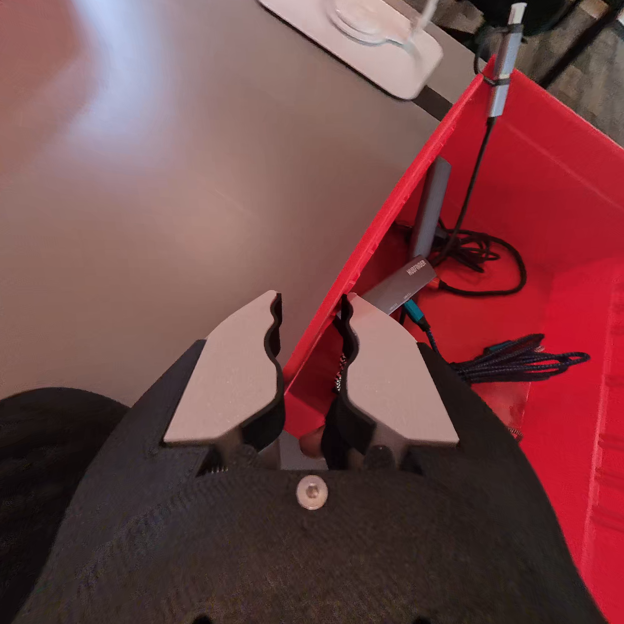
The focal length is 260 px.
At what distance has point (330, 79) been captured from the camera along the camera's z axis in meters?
0.297

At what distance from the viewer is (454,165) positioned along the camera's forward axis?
0.799ft

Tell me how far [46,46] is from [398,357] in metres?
0.366

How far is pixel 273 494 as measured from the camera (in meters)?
0.049

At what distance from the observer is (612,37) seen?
2.623 meters

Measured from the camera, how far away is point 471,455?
60 mm

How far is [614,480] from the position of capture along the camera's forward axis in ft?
0.544

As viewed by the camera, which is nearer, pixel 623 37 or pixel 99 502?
pixel 99 502

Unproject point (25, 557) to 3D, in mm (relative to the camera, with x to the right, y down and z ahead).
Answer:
(-128, 110, 117)

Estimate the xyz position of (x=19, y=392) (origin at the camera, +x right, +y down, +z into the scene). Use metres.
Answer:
(-0.165, 0.045, 0.148)

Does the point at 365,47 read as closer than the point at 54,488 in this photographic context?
No

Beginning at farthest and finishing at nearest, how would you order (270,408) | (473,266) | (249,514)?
(473,266)
(270,408)
(249,514)

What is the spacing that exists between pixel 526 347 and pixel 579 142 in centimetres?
16.2

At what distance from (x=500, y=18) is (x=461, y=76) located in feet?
4.677

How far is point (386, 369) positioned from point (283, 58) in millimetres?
364

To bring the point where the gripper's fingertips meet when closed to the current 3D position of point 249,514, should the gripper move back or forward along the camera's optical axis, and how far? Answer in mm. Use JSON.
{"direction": "back", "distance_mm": 98}

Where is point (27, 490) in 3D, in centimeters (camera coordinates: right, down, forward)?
(-13.5, 8.4, 12.4)

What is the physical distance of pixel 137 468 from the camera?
0.057 m

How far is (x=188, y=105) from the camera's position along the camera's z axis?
0.236 meters

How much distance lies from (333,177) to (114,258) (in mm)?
198

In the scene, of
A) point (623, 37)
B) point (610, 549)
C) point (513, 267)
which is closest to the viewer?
point (610, 549)

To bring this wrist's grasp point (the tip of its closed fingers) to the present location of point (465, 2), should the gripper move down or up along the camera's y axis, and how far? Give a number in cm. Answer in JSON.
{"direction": "up", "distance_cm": 239.7}

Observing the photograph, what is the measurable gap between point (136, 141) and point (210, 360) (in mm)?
228

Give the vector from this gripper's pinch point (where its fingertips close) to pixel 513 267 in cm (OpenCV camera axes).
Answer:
(21.4, -3.8, 13.2)

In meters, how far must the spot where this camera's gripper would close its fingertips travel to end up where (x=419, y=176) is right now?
0.101

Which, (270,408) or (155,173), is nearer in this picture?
(270,408)

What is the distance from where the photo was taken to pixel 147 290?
0.181 m
